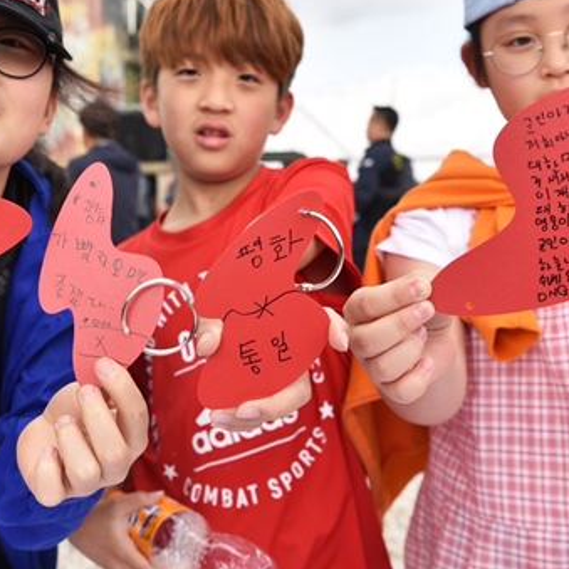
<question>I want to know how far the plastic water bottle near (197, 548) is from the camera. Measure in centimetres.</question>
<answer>70.4</answer>
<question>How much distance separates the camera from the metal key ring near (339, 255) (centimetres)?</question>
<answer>59.7</answer>
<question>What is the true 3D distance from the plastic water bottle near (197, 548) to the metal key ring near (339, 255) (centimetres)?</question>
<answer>31.4</answer>
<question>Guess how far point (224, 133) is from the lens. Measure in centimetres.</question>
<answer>77.4</answer>
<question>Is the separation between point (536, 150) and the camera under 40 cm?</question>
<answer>no</answer>
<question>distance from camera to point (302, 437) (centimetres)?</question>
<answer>71.0</answer>
